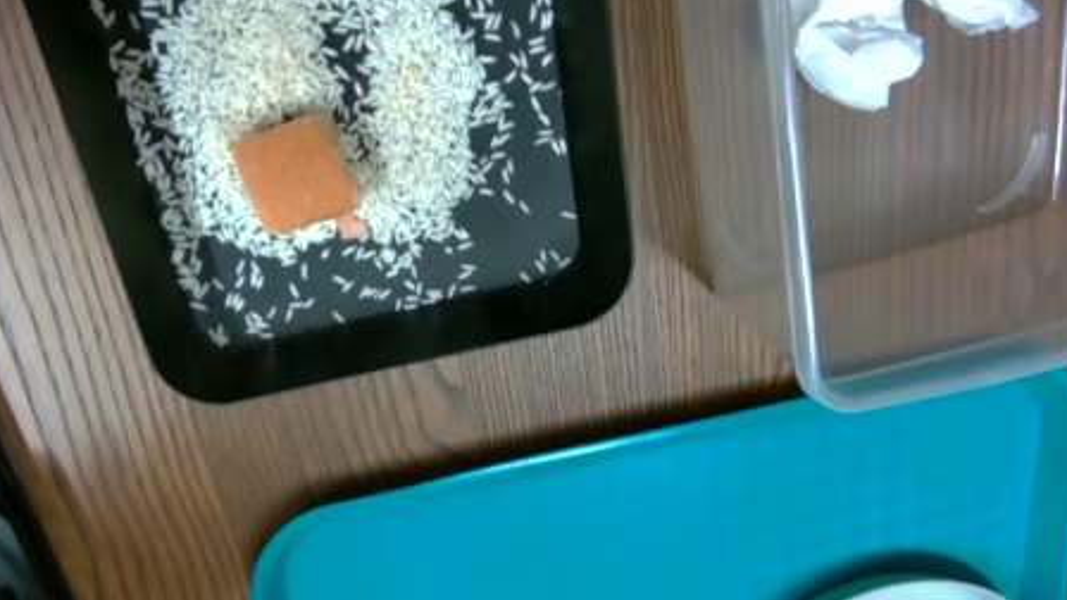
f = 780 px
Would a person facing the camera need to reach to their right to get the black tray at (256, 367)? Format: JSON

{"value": "yes"}

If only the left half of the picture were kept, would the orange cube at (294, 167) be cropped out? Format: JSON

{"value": "no"}

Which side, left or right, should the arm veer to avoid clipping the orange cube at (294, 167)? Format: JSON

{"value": "right"}

